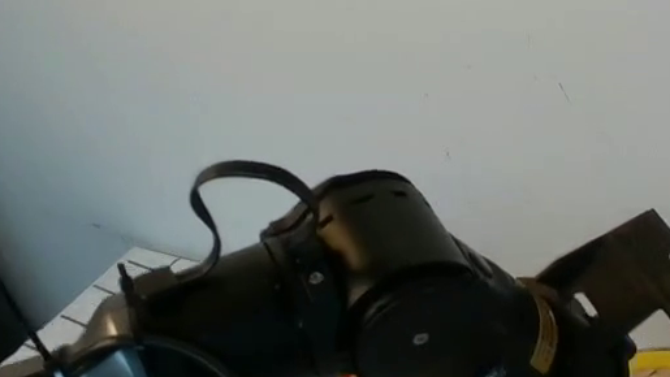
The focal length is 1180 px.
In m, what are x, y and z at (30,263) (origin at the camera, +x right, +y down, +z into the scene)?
(-0.318, 0.080, 1.285)

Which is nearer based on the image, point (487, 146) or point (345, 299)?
point (345, 299)

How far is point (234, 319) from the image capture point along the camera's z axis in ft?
1.390

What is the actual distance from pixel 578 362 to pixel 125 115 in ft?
1.909

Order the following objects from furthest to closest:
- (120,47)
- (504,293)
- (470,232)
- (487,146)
(120,47) → (470,232) → (487,146) → (504,293)

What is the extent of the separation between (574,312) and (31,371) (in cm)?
22.2

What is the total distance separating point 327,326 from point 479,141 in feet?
1.197

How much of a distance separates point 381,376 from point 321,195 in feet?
0.245

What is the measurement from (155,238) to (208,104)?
0.223 meters

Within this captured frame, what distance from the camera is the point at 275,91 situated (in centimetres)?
86.2

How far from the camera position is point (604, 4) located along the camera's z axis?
0.642 m

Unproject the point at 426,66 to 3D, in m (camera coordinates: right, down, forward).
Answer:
(0.058, -0.077, 0.752)

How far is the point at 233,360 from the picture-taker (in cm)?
42.3

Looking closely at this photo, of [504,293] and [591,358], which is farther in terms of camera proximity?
[591,358]

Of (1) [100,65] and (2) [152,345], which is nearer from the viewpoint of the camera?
(2) [152,345]

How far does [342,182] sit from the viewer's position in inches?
18.16

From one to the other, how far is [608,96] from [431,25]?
0.121 meters

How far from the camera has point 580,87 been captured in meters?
0.686

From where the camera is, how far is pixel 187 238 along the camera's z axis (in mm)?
1063

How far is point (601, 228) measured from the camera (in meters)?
0.745

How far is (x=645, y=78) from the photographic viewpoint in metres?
0.654

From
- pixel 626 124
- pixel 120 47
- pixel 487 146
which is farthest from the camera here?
pixel 120 47

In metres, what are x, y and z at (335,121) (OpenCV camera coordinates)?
(0.000, -0.047, 0.840)
